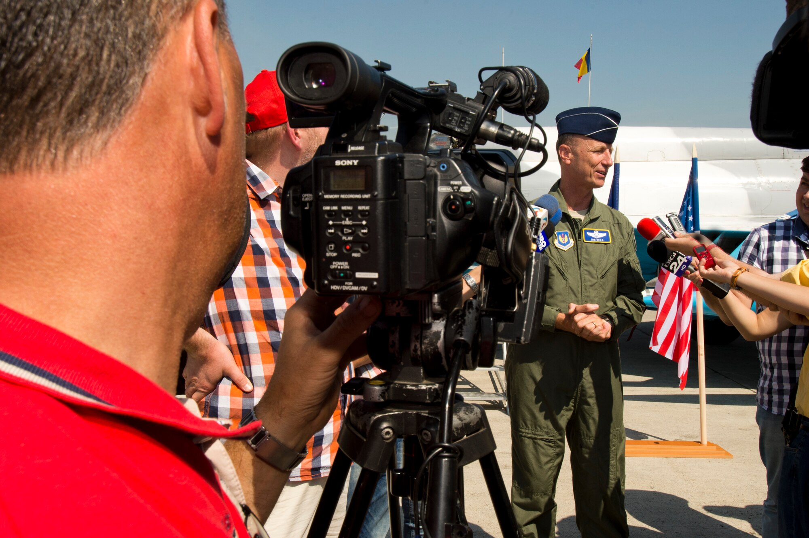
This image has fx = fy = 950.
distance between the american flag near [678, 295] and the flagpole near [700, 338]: 0.25 m.
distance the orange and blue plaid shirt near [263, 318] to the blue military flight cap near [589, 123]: 1.64 m.
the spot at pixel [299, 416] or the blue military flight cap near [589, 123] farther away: The blue military flight cap near [589, 123].
